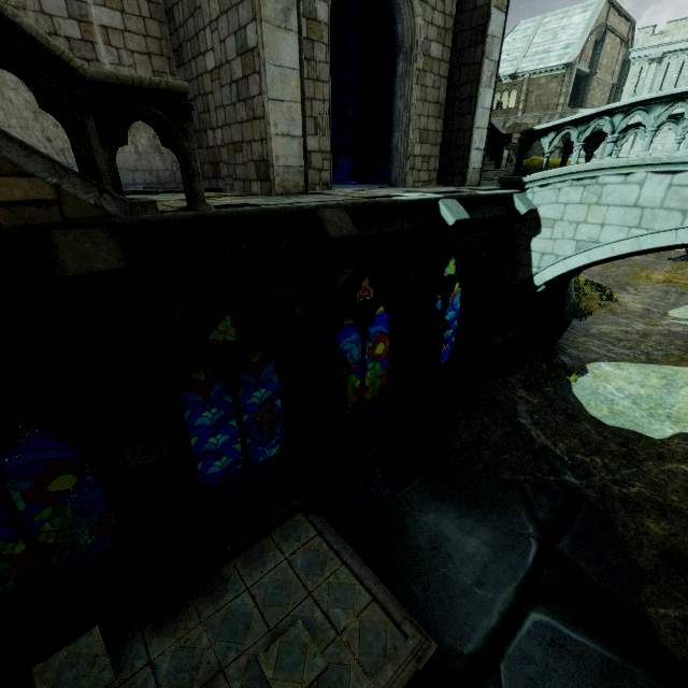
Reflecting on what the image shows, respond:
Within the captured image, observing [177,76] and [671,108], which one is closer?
[671,108]

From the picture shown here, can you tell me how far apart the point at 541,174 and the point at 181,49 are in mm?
9043

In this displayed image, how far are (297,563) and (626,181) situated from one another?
35.3 feet

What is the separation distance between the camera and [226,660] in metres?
5.25

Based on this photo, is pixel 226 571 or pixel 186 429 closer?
pixel 186 429

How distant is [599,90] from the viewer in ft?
131

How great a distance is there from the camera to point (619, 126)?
7727 mm

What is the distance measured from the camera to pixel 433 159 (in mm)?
10680

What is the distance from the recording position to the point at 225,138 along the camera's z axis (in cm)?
734

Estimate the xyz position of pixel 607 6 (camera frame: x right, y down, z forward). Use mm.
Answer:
(27091, -34595, 35312)

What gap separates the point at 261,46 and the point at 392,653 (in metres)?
9.85

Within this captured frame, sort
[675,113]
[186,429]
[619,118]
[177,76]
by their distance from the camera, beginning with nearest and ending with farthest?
[186,429], [619,118], [177,76], [675,113]

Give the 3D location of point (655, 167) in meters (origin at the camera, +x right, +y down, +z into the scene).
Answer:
(6.58, -3.74, 7.27)

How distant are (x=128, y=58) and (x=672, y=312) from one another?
2436 centimetres

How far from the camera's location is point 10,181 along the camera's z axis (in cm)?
310

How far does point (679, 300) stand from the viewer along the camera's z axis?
19297mm

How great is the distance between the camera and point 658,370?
1215 cm

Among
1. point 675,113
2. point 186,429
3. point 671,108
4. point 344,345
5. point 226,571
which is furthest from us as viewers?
point 344,345

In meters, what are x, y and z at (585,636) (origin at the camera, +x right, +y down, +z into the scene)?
(4.04, 4.90, 5.75)

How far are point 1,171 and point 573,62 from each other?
48549 mm

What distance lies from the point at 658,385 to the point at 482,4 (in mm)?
12539

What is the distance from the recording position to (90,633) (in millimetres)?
5070
